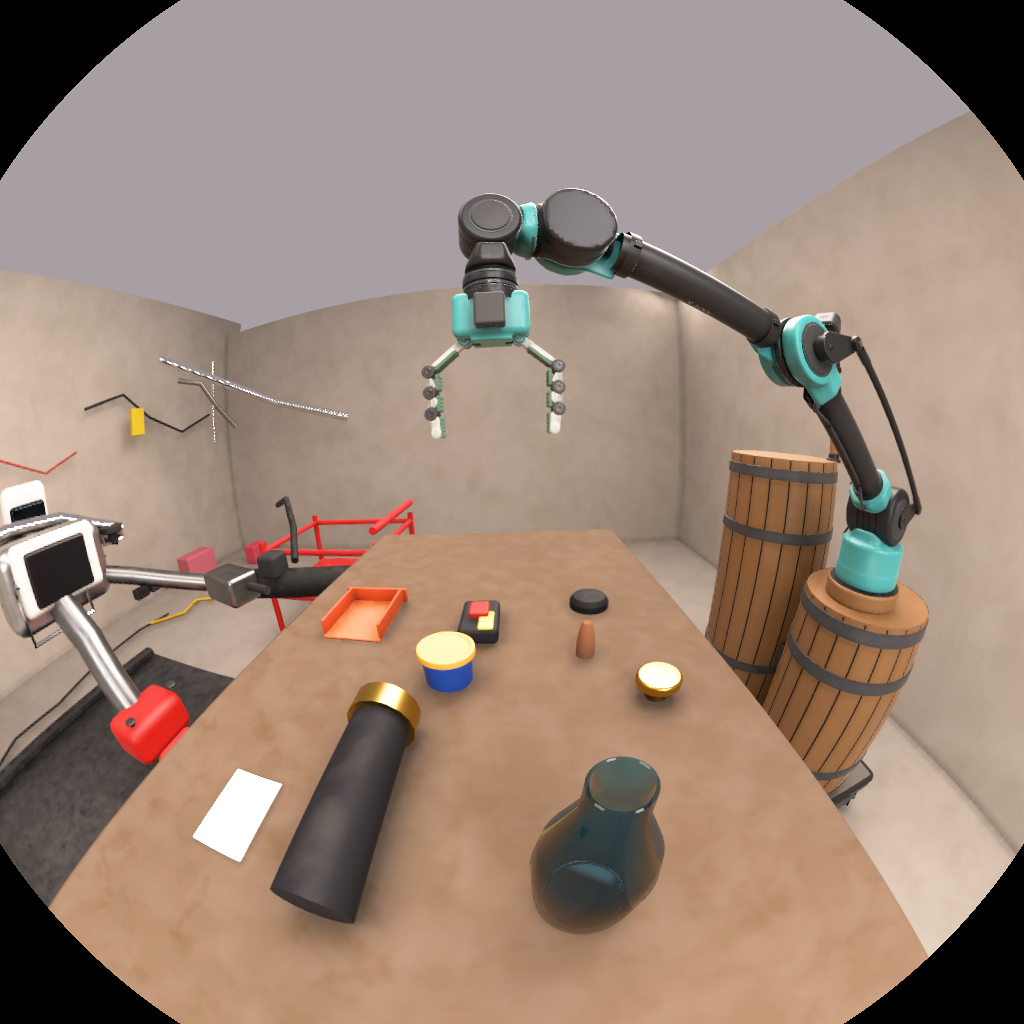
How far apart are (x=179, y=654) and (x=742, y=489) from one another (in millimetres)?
2816

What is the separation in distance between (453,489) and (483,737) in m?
3.00

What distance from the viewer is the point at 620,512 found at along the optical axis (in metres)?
3.31

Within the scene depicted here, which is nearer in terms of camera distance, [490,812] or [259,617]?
[490,812]

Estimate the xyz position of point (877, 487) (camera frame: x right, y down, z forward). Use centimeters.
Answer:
(71.5, -4.8, 46.5)

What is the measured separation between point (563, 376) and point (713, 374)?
4.188ft

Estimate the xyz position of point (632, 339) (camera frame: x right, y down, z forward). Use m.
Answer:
(1.084, -1.551, 2.940)

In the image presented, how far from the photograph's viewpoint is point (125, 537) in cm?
176.4

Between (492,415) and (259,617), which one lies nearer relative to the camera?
(259,617)

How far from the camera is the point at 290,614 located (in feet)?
6.74

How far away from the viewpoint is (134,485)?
187.2 centimetres

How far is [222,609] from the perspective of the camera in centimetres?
201.3

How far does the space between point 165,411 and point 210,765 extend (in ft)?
11.83

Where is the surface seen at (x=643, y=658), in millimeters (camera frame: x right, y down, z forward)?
(179, 199, 452)

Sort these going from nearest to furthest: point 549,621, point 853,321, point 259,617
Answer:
point 549,621 → point 853,321 → point 259,617

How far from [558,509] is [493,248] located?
9.906 ft

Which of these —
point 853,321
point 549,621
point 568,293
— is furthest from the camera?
point 568,293

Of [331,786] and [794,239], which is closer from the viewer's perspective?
[331,786]

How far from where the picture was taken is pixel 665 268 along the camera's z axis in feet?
1.16

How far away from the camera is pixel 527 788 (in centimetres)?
26.5

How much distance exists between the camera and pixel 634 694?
383 mm

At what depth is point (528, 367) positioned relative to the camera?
9.884ft

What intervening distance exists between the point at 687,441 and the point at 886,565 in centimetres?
281.7
